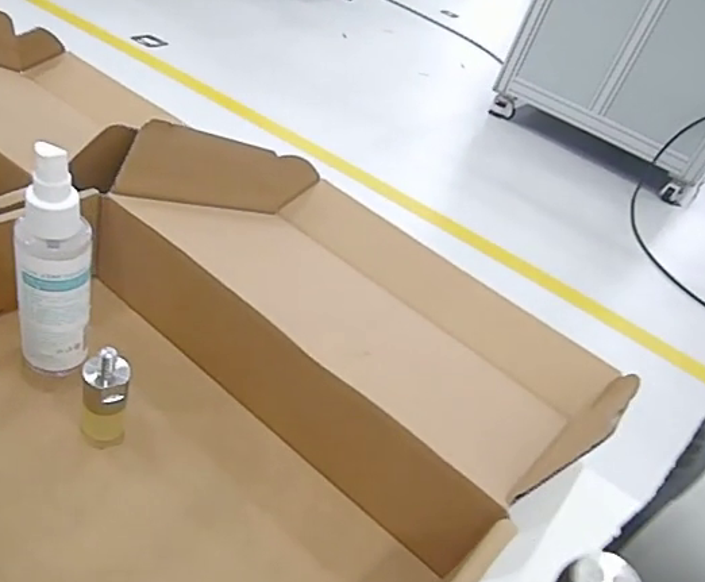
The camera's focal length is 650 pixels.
Query: Tell me if the white spray bottle at (54, 259) is nearer to the camera than 600mm. Write 1 for yes and 0 for no.
Result: 1
Query: What depth does the camera see the spot at (521, 358) at (mm)? Digits only.
Result: 520
Query: Estimate depth: the spot at (99, 177). (Unit: mm) Digits only.
Result: 429
Query: Of the spot at (577, 204) and the spot at (276, 351), is the latter farther from the camera? Write 1 for yes and 0 for no.
Result: 0
